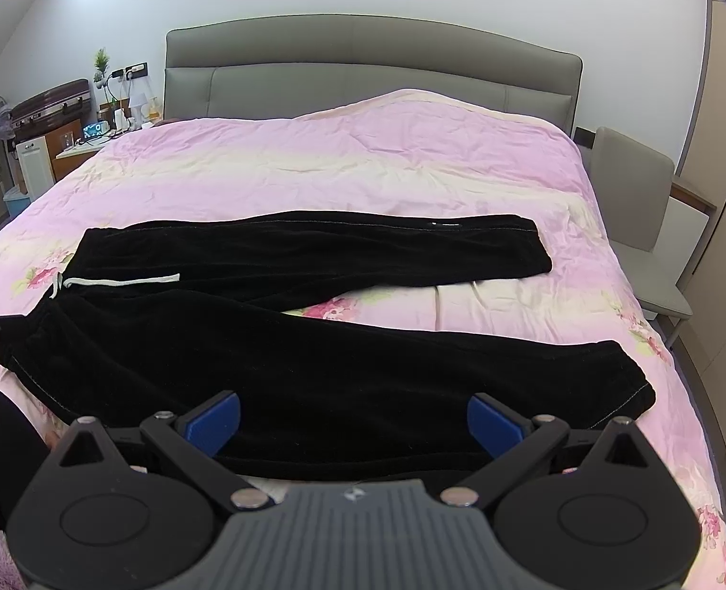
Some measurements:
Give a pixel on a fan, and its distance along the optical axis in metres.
The camera can't see the fan from here.
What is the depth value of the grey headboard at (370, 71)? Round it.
That's 1.20m.
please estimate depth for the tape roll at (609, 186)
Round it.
I can't see the tape roll here.
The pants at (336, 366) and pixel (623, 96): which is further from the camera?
Pixel (623, 96) is further.
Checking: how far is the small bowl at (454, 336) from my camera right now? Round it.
This photo doesn't show any small bowl.
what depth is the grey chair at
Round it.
Depth: 0.99m.
